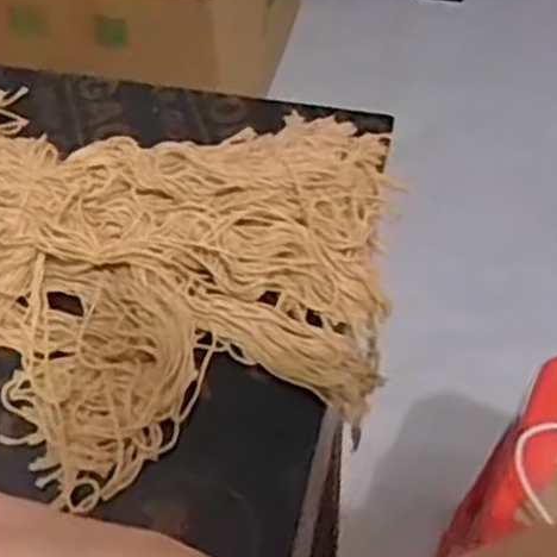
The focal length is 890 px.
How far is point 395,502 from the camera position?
1.35 meters

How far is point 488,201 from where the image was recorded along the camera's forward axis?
1792mm

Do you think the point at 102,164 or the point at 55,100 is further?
the point at 55,100

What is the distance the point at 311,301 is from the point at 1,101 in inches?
11.16

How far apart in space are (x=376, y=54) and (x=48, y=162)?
1.59m

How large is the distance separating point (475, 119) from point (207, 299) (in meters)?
1.50

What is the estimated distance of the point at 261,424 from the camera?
1.498 ft

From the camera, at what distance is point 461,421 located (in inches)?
53.21

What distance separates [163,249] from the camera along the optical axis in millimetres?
489

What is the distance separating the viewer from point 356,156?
550mm

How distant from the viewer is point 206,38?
144.3 centimetres

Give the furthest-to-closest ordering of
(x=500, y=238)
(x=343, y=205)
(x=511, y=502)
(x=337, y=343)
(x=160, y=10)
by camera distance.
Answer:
(x=500, y=238) → (x=160, y=10) → (x=511, y=502) → (x=343, y=205) → (x=337, y=343)

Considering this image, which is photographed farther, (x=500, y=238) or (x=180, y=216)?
(x=500, y=238)

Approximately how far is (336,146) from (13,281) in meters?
0.21

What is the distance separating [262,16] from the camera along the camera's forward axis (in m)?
1.58

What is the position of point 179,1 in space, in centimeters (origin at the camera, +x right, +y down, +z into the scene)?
(-15.4, -43.2, 134.7)

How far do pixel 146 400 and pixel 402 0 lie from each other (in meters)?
1.76

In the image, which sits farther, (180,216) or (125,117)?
(125,117)

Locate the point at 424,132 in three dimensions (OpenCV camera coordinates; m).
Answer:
(0.292, -0.296, 1.801)

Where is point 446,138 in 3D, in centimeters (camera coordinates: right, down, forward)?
(33.7, -28.4, 180.6)

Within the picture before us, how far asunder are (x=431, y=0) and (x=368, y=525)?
118.6cm

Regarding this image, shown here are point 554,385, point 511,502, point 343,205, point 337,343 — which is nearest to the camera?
point 337,343

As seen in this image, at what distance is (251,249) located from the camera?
19.24 inches
